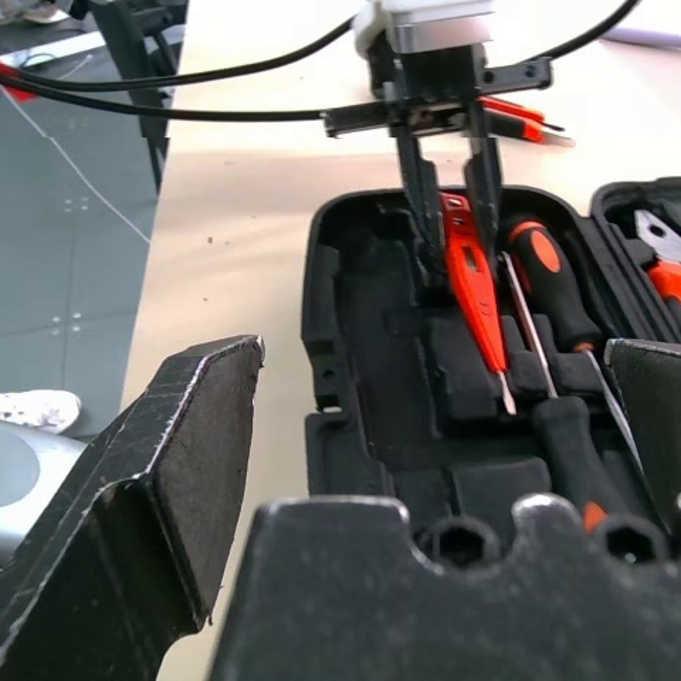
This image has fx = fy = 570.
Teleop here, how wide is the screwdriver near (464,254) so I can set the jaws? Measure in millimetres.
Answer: 16
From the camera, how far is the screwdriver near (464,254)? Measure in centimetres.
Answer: 26.1
